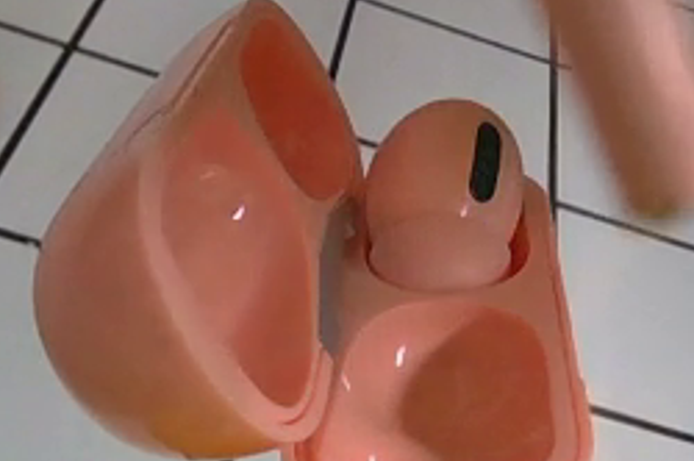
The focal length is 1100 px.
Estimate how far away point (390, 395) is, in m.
0.082
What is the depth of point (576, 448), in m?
0.075
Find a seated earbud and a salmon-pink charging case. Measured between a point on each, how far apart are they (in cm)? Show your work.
Seated earbud: at (445, 176), depth ≈ 9.8 cm
Salmon-pink charging case: at (426, 412), depth ≈ 8.2 cm
Difference in the image plane ≈ 1.8 cm
Depth difference = 9.8 − 8.2 = 1.6 cm
Straight-line distance = √(difference in the image plane² + depth difference²) = √(1.8² + 1.6²) = 2.4 cm
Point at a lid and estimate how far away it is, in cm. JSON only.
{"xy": [179, 256], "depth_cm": 6.9}
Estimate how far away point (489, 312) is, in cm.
9.0
